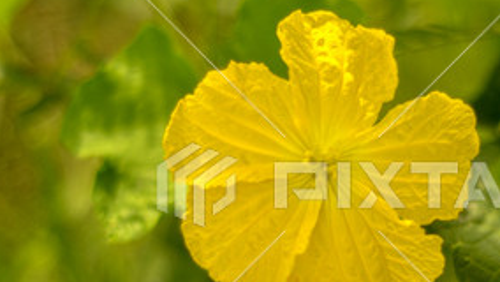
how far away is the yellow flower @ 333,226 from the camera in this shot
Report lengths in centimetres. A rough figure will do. Looking through the camera, the yellow flower @ 333,226 is about 28 centimetres away.
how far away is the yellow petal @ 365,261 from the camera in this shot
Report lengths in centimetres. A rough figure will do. Looking through the camera, the yellow petal @ 365,261 is about 28 centimetres away.
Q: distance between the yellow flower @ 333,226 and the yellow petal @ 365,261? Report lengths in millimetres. In the real scene, the yellow flower @ 333,226 and the yellow petal @ 365,261 are separated by 11 millimetres, point to point.
